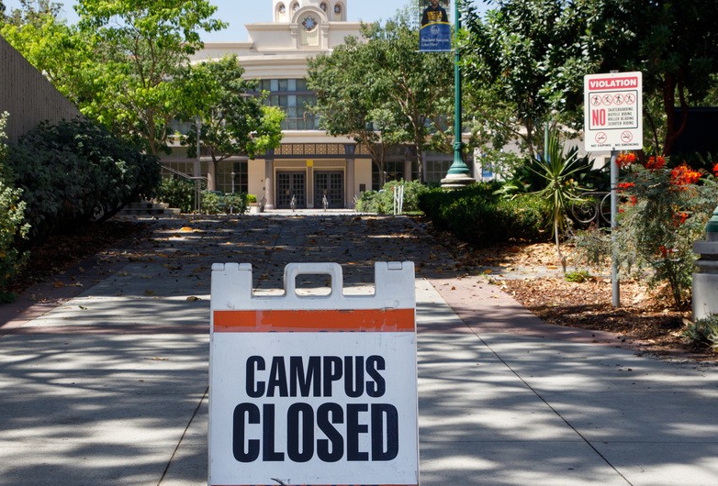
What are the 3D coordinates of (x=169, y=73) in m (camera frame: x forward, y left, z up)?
(42.24, 7.72, 6.89)

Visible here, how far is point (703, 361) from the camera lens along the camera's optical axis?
340 inches

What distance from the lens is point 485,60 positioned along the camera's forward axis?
19.5m

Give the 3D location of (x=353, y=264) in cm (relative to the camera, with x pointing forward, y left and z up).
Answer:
(1587, 8, -33)

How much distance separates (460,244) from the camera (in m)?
19.4

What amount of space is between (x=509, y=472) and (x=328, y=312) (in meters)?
1.77

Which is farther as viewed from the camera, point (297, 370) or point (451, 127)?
point (451, 127)

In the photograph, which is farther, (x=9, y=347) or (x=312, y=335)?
(x=9, y=347)

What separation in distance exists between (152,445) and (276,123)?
193 ft

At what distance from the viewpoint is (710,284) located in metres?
9.73

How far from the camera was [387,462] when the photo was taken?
4.04 meters

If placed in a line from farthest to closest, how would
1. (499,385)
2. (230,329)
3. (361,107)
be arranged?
(361,107)
(499,385)
(230,329)

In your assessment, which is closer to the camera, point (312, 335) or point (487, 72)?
point (312, 335)

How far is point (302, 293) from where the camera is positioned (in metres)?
4.39

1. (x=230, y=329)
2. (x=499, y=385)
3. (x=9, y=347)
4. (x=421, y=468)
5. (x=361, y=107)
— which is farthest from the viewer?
(x=361, y=107)

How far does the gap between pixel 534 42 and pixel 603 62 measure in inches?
50.0

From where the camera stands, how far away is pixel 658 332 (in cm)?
1001

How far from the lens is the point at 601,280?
13789 millimetres

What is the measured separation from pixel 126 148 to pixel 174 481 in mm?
17690

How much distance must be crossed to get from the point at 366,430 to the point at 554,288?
31.9 feet

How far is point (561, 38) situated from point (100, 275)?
898 cm

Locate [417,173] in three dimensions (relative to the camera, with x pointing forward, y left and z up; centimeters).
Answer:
(7545, -419, 500)

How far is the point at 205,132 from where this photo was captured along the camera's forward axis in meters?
56.7
